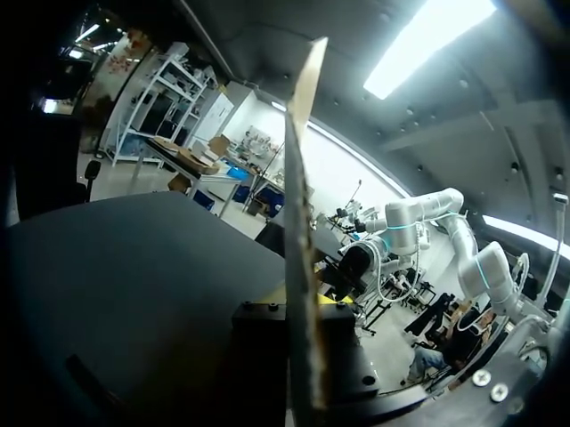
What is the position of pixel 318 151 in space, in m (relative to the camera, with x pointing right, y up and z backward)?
(0.633, 1.751, -4.535)

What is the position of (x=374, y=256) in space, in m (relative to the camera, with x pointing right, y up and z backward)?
(0.220, -0.099, -0.470)

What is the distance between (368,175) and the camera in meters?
4.744

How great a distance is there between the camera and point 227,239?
0.614 metres

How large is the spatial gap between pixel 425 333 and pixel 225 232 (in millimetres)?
3185

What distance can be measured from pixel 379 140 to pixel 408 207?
4.370 meters

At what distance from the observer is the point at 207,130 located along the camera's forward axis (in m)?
3.304

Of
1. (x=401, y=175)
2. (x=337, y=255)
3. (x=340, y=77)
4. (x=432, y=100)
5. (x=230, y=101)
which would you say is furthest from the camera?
(x=401, y=175)

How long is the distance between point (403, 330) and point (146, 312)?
3612mm

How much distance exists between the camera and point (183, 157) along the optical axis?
1184 millimetres

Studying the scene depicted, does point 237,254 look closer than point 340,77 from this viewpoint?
Yes

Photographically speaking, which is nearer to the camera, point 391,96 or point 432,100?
point 432,100

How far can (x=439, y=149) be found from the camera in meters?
2.688

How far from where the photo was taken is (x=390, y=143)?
3409mm

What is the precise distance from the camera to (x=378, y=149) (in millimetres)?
4140

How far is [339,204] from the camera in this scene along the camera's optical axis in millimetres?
4803

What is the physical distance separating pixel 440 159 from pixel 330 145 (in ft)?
9.073

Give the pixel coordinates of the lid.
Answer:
(299, 223)
